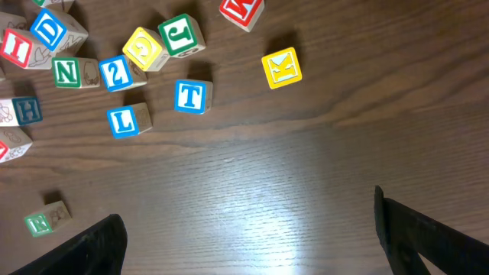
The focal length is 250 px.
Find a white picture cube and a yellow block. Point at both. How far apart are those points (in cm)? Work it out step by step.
White picture cube: pixel (16, 142), depth ≈ 29.1 cm
Yellow block: pixel (143, 49), depth ≈ 23.5 cm
Gap across the image ≈ 19.5 cm
Depth gap = 29.1 − 23.5 = 5.6 cm
Straight-line distance = √(gap across the image² + depth gap²) = √(19.5² + 5.6²) = 20.3 cm
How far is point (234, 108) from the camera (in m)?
0.27
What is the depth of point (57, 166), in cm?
31.4
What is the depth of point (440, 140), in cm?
25.3
